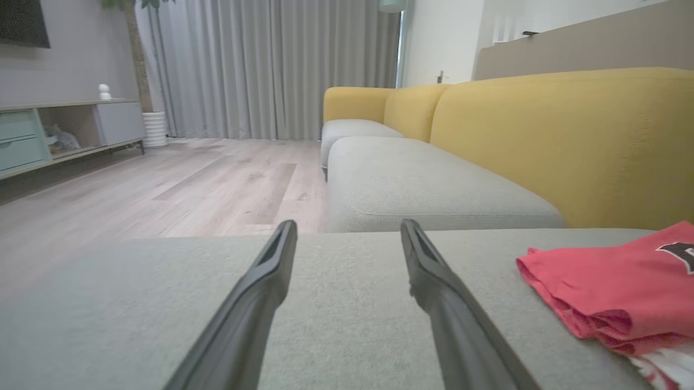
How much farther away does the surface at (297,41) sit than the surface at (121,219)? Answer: 6.2 ft more distance.
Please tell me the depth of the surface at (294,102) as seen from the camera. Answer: The surface at (294,102) sits about 11.0 ft away.
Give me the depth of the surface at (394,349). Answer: It's roughly 0.7 ft from the lens.
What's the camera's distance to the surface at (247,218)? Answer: Maybe 4.2 ft.
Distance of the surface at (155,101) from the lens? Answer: It's about 10.1 ft away.
